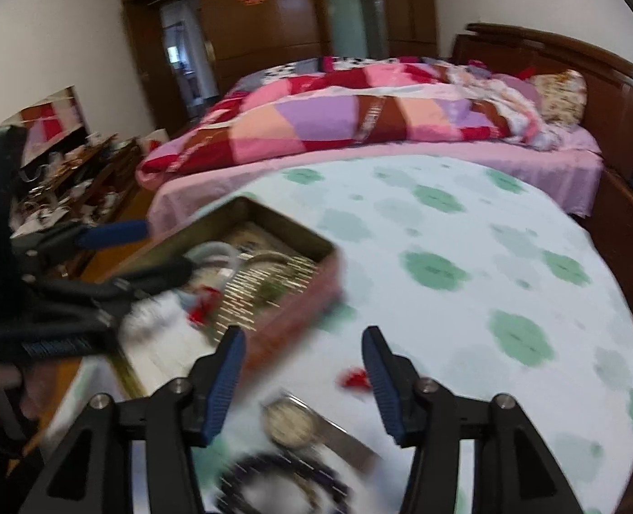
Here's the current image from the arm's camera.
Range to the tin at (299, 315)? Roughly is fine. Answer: 0.21 m
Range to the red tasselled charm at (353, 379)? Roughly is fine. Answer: 0.19 m
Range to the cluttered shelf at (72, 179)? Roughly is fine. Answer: 1.27 m
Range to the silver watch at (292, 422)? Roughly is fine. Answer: 0.16 m
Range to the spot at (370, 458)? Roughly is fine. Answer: 0.14 m
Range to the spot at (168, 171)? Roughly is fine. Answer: 0.81 m
